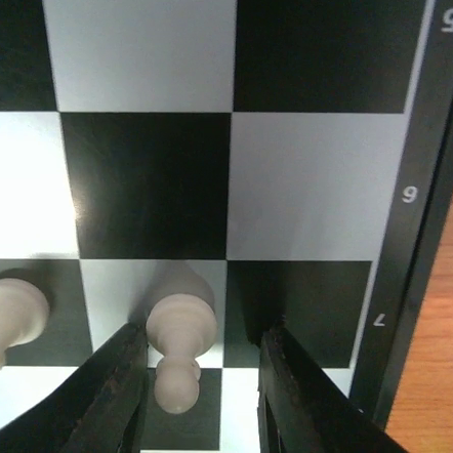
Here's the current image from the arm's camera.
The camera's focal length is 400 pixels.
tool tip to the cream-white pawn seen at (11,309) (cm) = 4
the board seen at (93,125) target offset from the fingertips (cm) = 2 to the left, then 5 up, then 0 forward
